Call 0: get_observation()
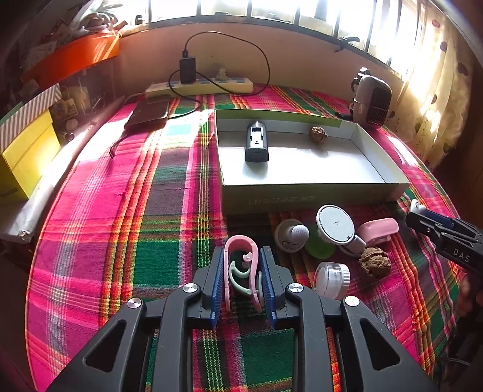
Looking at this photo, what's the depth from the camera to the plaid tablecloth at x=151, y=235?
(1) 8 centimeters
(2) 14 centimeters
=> (2)
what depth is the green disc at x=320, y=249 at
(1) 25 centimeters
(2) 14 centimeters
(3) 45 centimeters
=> (2)
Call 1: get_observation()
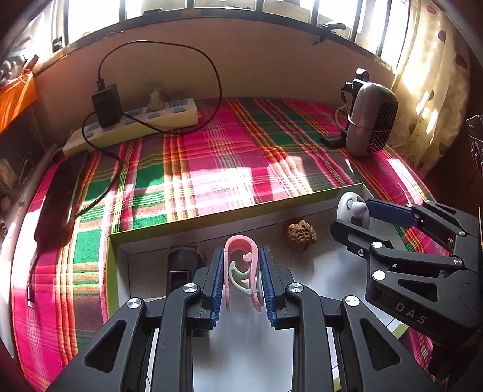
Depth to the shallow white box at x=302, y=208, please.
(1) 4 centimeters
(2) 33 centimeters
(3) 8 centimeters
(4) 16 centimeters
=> (4)
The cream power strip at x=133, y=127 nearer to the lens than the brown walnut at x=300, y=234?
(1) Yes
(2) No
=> (2)
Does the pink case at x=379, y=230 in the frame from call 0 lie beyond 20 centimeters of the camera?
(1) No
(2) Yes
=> (1)
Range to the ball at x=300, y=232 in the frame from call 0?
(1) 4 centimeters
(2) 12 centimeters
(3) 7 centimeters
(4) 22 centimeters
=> (2)
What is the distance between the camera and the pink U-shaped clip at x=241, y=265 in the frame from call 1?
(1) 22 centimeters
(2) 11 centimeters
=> (2)
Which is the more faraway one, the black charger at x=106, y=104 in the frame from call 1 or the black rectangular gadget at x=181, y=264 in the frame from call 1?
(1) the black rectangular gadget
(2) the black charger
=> (2)
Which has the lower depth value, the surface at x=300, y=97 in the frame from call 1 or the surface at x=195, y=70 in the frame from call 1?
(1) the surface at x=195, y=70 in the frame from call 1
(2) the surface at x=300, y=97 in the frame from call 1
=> (1)
